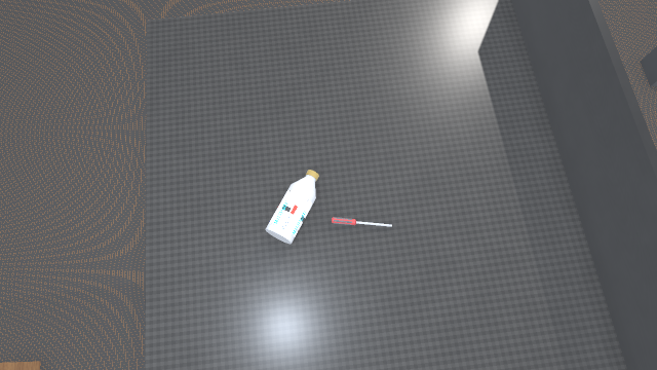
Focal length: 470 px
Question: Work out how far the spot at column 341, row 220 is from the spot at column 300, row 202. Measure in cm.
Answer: 10.9

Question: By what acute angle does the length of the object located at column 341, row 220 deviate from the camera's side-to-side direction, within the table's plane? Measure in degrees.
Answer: 5

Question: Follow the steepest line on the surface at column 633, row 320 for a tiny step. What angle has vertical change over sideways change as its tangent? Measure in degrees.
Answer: 90

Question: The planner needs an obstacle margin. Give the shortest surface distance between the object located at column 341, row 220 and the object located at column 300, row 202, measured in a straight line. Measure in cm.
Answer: 5.5

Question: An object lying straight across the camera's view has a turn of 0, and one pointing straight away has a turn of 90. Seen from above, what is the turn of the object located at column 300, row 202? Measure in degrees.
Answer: 63

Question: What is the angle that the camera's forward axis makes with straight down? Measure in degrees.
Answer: 20

